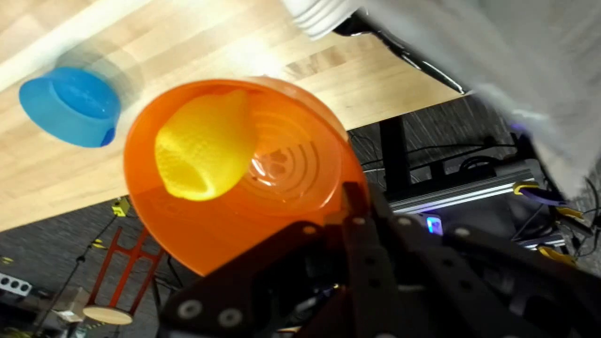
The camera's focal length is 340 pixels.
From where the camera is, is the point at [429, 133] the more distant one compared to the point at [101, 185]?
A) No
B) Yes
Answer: B
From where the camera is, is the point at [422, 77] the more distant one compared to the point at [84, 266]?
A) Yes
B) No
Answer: B
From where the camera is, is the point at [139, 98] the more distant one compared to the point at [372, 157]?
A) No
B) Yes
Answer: A
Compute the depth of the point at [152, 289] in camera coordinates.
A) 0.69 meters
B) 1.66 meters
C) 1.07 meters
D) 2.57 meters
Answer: D
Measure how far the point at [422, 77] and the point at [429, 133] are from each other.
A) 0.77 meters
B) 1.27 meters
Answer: B
